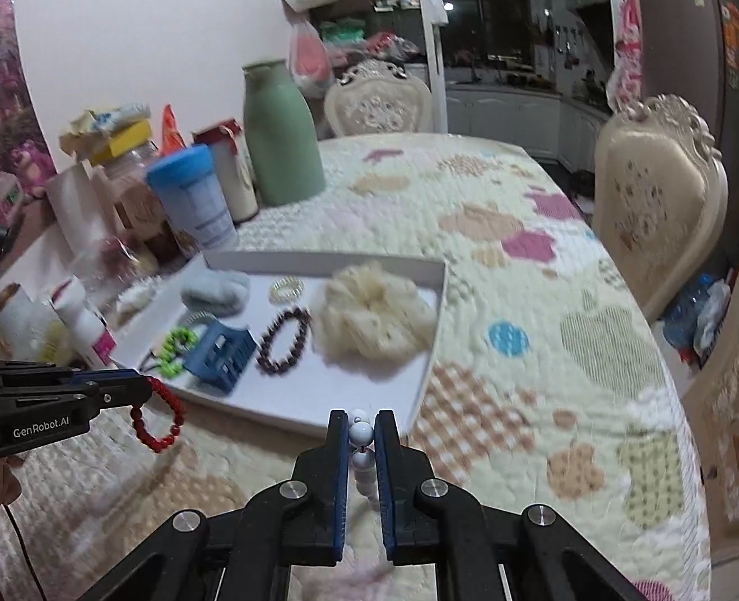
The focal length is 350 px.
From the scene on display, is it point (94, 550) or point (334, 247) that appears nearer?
point (94, 550)

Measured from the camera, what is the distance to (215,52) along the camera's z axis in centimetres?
76.4

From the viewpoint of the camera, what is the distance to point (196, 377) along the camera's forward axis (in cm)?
31.2

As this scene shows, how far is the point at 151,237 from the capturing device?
0.496 m

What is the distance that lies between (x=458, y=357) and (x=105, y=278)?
20.34 inches

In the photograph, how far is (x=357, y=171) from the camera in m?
0.713

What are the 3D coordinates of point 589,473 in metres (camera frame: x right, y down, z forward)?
(0.167, 0.123, 0.196)

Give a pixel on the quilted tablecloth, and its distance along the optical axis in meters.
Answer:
(547,294), 0.351 meters

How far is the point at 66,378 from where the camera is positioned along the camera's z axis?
155mm

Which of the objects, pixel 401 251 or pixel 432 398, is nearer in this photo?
pixel 432 398

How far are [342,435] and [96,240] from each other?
571 mm

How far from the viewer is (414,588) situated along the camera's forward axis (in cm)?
15.7

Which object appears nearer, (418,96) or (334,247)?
(334,247)

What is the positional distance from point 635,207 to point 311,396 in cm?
85.4

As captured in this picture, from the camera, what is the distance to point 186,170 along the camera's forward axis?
40.8cm

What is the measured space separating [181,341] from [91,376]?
19.7 centimetres

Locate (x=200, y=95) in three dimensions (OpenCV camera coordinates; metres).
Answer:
(-0.448, -0.577, 0.742)

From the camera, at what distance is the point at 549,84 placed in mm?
2739
